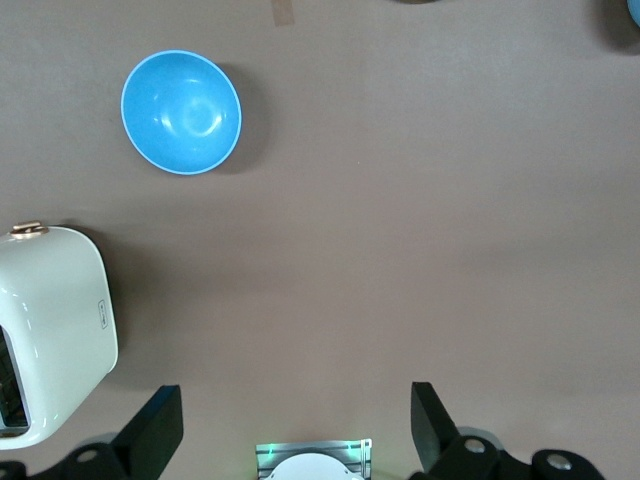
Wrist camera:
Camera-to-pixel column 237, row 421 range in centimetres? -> About 63.6 centimetres.
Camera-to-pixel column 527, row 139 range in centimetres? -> About 51.2 centimetres.
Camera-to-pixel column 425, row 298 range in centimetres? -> About 57.8 centimetres.
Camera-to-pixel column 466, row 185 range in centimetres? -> About 52.8 centimetres.
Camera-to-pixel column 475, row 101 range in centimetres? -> About 49.5 centimetres.
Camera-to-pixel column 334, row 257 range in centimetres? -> About 55.4 centimetres.
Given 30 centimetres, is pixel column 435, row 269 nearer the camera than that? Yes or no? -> no
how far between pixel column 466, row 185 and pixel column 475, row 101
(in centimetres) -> It's about 10.8 centimetres.
